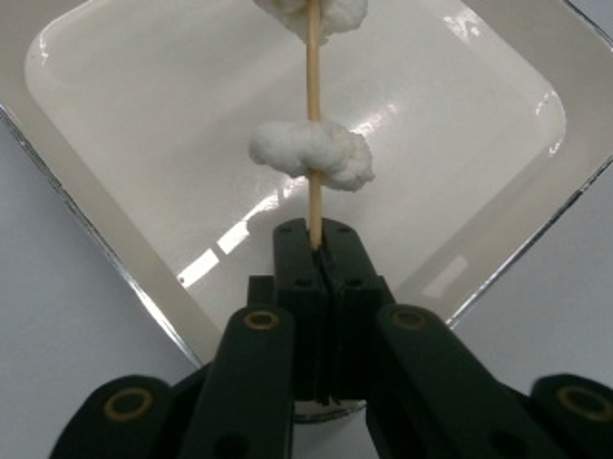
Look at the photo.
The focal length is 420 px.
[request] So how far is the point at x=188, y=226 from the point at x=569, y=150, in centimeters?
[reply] Approximately 12.0 cm.
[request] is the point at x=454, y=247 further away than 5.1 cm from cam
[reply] yep
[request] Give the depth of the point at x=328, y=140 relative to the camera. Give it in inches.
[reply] Somewhere near 3.0 in.
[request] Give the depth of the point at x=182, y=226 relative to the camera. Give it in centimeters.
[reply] Depth: 11.3 cm.
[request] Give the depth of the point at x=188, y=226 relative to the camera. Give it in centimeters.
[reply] The point at x=188, y=226 sits about 11.3 cm away.
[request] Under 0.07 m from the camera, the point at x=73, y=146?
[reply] nope
